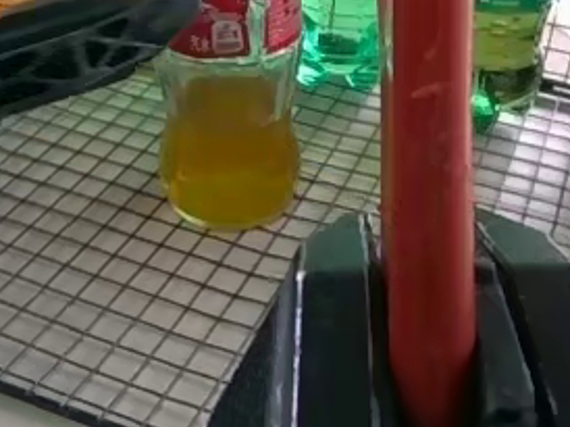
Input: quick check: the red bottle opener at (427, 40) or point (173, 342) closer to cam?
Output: the red bottle opener at (427, 40)
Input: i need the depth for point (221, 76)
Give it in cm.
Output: about 27.3 cm
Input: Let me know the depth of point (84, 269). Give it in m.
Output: about 0.297 m
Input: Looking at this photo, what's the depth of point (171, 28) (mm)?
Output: about 234 mm
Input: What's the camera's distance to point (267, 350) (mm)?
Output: about 72 mm
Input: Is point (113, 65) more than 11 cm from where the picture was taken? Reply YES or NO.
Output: YES
